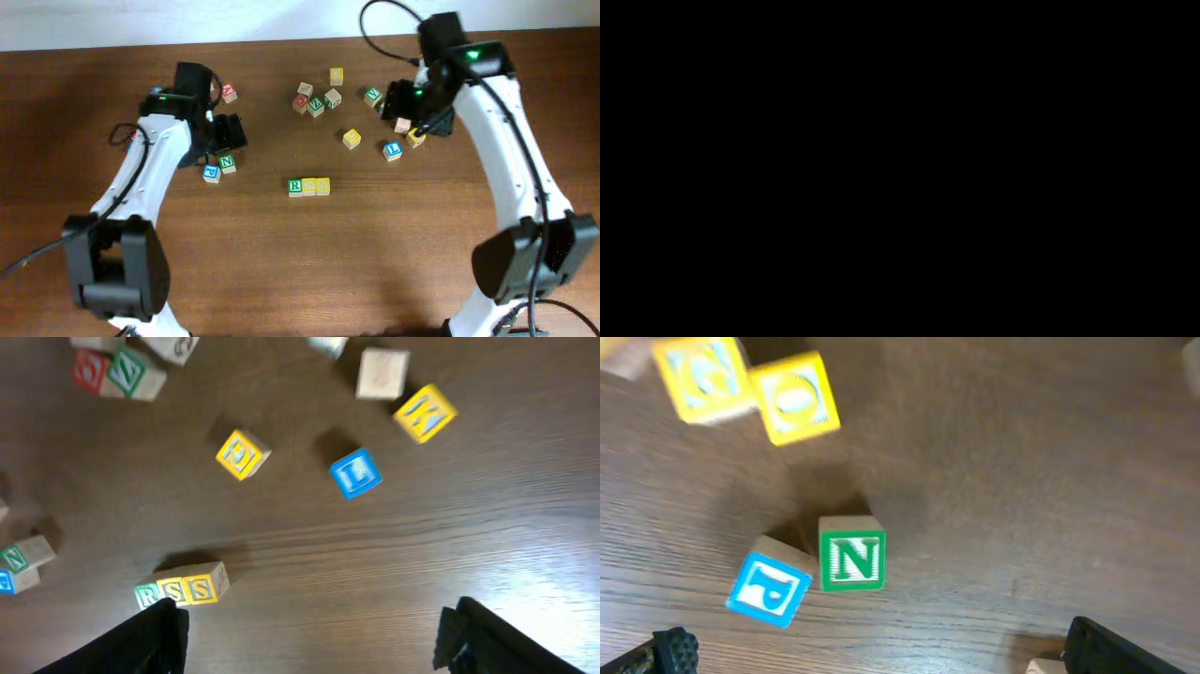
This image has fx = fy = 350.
### how far do the fingers have to go forward to get to the blue cube at (769, 591)
Approx. 6.1 centimeters.

### Is the blue cube at (769, 591) located at the right of the gripper, in this picture?
No.

